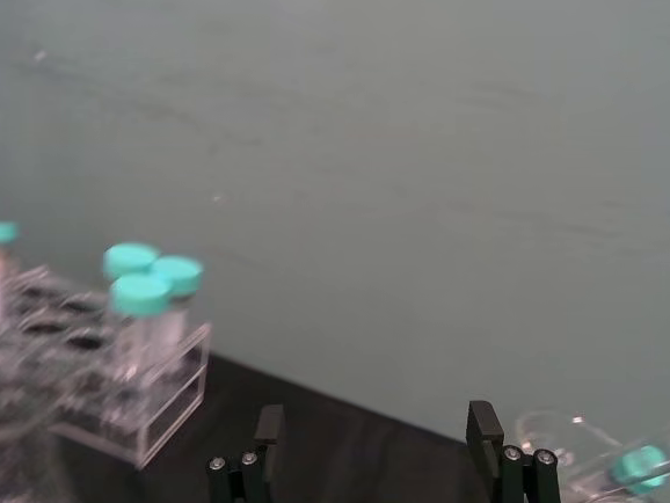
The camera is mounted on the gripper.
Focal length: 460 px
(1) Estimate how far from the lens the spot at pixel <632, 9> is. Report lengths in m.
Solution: 0.499 m
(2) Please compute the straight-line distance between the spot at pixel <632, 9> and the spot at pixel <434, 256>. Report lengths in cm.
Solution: 36.6 cm
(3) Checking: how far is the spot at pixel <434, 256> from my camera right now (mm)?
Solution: 642 mm
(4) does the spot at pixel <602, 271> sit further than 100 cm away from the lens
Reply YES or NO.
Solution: NO
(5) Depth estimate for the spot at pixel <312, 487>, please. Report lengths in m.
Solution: 0.332 m
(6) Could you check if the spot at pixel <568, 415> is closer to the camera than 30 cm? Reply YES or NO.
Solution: NO
